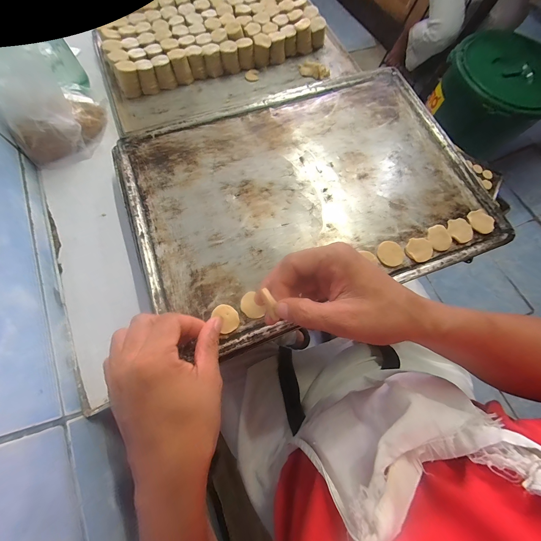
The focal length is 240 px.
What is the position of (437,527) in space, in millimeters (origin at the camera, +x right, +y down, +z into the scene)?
(117, 181, 171)

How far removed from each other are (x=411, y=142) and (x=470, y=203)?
0.118 metres

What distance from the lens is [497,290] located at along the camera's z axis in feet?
4.125

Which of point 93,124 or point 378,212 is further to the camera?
point 93,124

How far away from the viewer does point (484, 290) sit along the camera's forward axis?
4.150ft

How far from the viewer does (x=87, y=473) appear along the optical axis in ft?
0.870

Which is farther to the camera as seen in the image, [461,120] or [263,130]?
[461,120]

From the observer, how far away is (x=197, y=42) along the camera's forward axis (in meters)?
0.449

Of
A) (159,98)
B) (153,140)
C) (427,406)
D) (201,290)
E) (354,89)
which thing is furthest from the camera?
(159,98)

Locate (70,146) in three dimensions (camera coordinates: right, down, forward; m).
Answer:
(-0.324, -0.201, 0.394)

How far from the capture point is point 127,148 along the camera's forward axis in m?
0.341

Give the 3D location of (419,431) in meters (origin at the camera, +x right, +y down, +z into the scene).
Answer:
(0.129, 0.140, 0.212)

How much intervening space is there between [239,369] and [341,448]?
0.218 meters

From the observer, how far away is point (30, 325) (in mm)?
270

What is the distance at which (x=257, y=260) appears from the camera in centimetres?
29.4

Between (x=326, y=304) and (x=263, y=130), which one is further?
(x=263, y=130)

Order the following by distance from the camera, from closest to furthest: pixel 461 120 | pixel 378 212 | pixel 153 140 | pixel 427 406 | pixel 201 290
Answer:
pixel 427 406, pixel 201 290, pixel 378 212, pixel 153 140, pixel 461 120

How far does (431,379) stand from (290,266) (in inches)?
8.45

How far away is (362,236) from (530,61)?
151.7 centimetres

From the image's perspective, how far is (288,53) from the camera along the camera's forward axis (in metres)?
0.486

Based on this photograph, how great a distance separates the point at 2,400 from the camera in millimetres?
214

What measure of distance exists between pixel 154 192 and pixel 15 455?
0.293 metres

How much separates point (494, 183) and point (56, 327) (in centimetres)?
108.9
